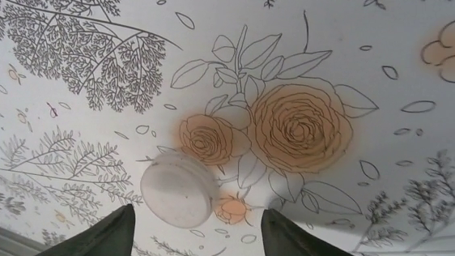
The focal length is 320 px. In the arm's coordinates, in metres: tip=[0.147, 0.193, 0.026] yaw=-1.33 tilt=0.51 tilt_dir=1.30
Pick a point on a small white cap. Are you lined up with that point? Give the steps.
Small white cap: pixel (179, 187)
Spot straight below the gripper: (203, 207)
Offset right in the image ~ -0.012 m
Offset up in the image ~ 0.009 m
Image right, in the arm's axes = (cos(yaw), sin(yaw)) = (cos(-1.33), sin(-1.33)) = (0.238, -0.971)
Image up, in the arm's axes = (-sin(yaw), cos(yaw)) = (0.971, 0.238)
Move = offset right * image right + offset up * image up = -0.012 * (0.238, -0.971) + 0.009 * (0.971, 0.238) = (0.006, 0.014) m
New position = tip + move = (0.147, 0.193) + (0.006, 0.014) = (0.153, 0.207) m
Distance to move = sqrt(0.006**2 + 0.014**2) = 0.015 m
Lined up (within 0.02 m)? 0.015 < 0.02, so yes
